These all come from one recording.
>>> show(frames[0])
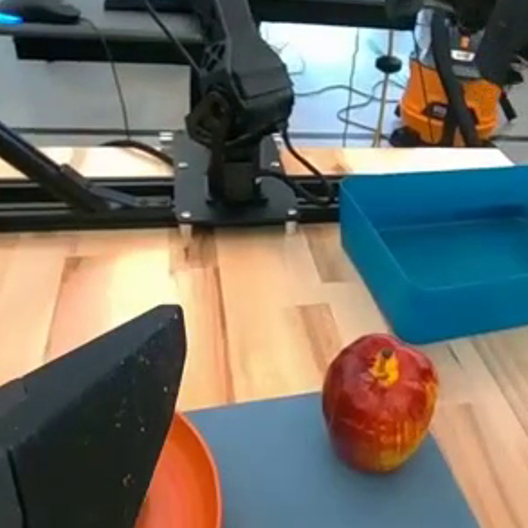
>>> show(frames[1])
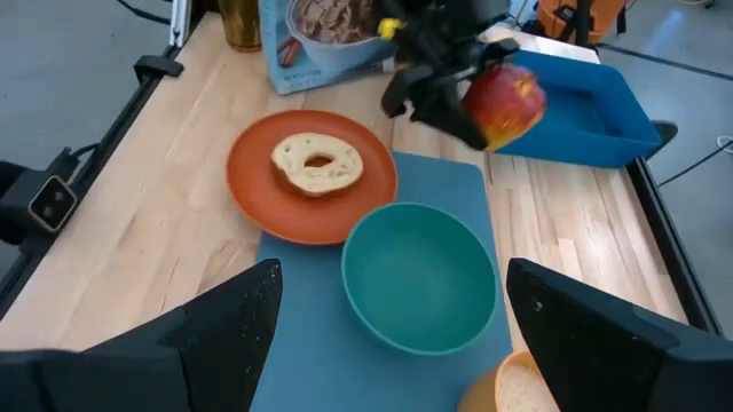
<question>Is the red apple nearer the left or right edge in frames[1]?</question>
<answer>right</answer>
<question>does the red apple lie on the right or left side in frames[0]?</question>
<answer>right</answer>
